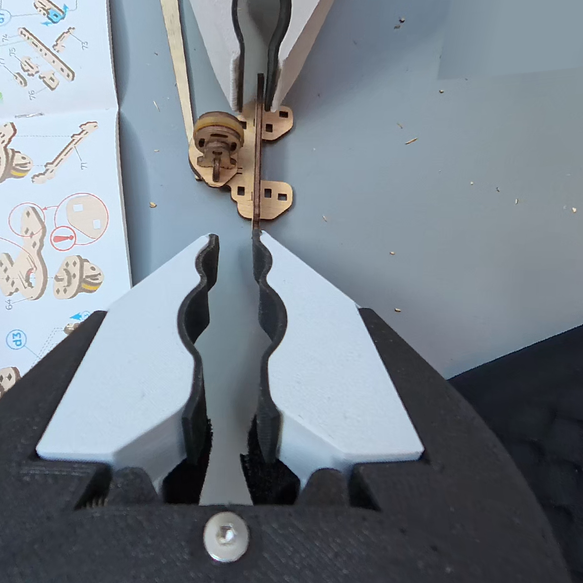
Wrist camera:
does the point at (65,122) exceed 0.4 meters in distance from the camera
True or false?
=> false
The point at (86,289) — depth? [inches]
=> 5.8 inches, roughly.
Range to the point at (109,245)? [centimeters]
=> About 15.0 centimeters.
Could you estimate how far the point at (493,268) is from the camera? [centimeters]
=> I'd estimate 18.9 centimeters.
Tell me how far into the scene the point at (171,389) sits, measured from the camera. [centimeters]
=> 7.3 centimeters.
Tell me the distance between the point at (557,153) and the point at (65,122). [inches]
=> 9.2 inches
